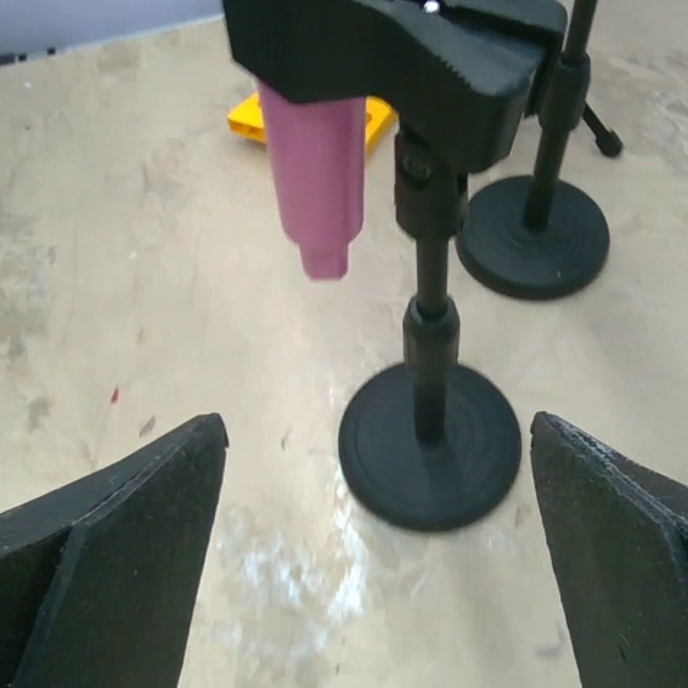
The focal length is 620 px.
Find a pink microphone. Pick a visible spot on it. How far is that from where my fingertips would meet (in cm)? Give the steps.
Where the fingertips would meet: pixel (371, 462), depth: about 14.8 cm
Pink microphone: pixel (316, 132), depth: about 18.7 cm
Forward = object depth - fingertip depth = 18.7 - 14.8 = 3.9 cm
Right of the fingertips: about -1.7 cm
Down from the fingertips: about -9.2 cm
Distance = sqrt(forward^2 + right^2 + down^2) = sqrt(3.9^2 + (-1.7)^2 + (-9.2)^2) = 10.1 cm
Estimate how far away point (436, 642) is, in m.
0.327
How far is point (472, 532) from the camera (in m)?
0.355
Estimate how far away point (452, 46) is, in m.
0.138
